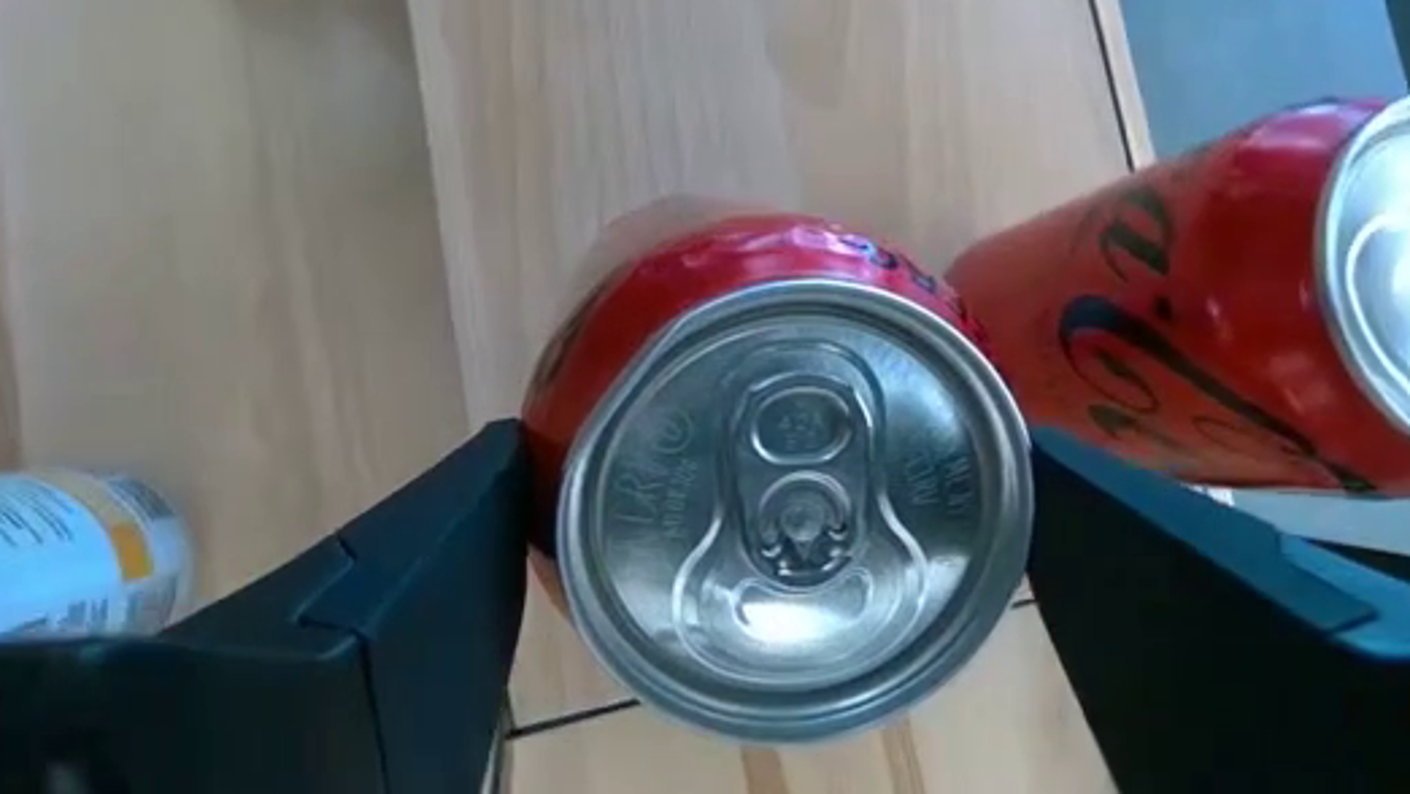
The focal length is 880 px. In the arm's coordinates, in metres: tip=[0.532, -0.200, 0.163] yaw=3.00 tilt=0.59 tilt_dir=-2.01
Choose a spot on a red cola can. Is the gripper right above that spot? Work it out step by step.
Red cola can: pixel (781, 500)
Where the gripper would land: (794, 459)
Offset right in the picture ≈ -0.006 m
Offset up in the picture ≈ -0.005 m
Picture right, in the arm's axes = (cos(yaw), sin(yaw)) = (cos(3.00), sin(3.00)) = (-0.990, 0.141)
Picture up, in the arm's axes = (-sin(yaw), cos(yaw)) = (-0.141, -0.990)
Move = offset right × picture right + offset up × picture up = -0.006 × (-0.990, 0.141) + (-0.005) × (-0.141, -0.990) = (0.007, 0.004) m
New position = tip + move = (0.532, -0.200) + (0.007, 0.004) = (0.539, -0.196) m
Distance to move = √(0.007² + 0.004²) = 0.008 m
Lined up (within 0.02 m)? 0.008 < 0.02, so yes
